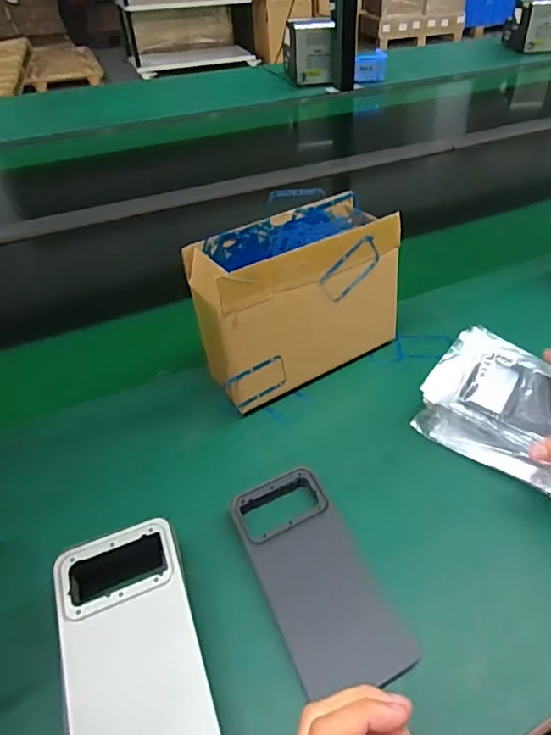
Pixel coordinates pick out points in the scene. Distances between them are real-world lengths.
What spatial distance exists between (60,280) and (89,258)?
0.393 ft

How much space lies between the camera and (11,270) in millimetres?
1681

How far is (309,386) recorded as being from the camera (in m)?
0.51

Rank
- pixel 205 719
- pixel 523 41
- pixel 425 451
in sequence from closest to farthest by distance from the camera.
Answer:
1. pixel 205 719
2. pixel 425 451
3. pixel 523 41

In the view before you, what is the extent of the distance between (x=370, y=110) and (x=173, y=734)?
136.7 cm

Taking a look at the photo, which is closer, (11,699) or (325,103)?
(11,699)

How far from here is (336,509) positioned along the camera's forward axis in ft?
1.35

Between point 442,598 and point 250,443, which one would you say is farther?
point 250,443

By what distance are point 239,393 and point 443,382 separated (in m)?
0.18

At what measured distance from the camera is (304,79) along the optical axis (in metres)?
1.30

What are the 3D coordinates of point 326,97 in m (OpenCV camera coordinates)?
(0.138, -0.727, 1.285)

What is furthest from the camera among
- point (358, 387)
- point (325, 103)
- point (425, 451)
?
point (325, 103)

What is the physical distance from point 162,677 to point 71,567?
0.09 metres

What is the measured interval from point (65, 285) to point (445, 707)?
1.78 metres

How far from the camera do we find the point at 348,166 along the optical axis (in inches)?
42.28

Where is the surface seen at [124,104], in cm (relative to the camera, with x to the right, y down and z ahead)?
(-42.5, -74.6, 140.2)

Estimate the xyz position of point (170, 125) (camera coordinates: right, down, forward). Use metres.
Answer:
(-0.241, -0.566, 1.148)

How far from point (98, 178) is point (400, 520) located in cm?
151.3

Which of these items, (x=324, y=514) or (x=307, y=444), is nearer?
(x=324, y=514)

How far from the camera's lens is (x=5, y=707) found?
0.34 metres

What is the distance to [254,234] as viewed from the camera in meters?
0.47

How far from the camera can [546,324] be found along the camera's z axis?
567 mm

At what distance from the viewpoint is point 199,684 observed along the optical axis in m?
0.31
